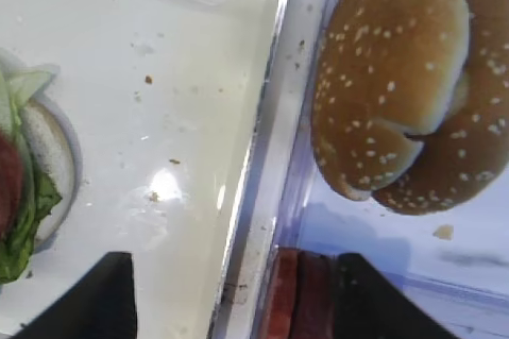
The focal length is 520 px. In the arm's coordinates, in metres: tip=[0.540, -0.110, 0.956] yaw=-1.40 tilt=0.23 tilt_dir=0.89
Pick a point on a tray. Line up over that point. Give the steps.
Tray: at (163, 147)
Where the gripper would land: (276, 145)
Error right in the image ≈ -0.056 m
Error up in the image ≈ -0.002 m
Image right, in the arm's axes = (cos(yaw), sin(yaw)) = (cos(-1.40), sin(-1.40)) = (0.170, -0.985)
Image up, in the arm's axes = (-sin(yaw), cos(yaw)) = (0.985, 0.170)
Move = error right · image right + error up · image up = -0.056 · (0.170, -0.985) + (-0.002) · (0.985, 0.170) = (-0.011, 0.055) m
Target = tip + move = (0.540, -0.110) + (-0.011, 0.055) = (0.529, -0.055) m
Length of the move = √((-0.011)² + 0.055²) = 0.056 m
Lined up already (within 0.02 m)? 0.056 ≥ 0.02, so no
